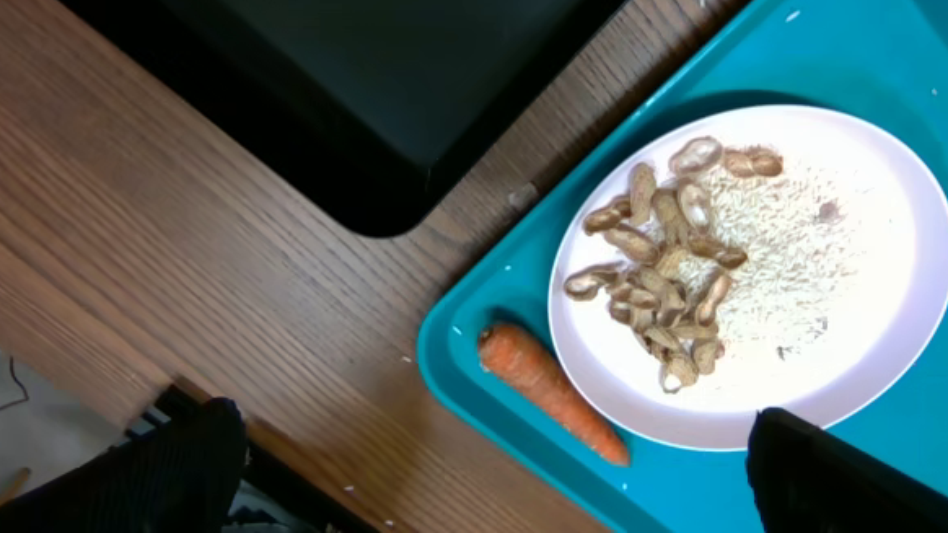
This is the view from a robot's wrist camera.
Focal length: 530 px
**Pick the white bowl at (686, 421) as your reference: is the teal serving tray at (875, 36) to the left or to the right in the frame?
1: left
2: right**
2

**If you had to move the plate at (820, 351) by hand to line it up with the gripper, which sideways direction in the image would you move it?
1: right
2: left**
2

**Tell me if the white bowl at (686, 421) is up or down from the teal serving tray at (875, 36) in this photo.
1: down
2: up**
1

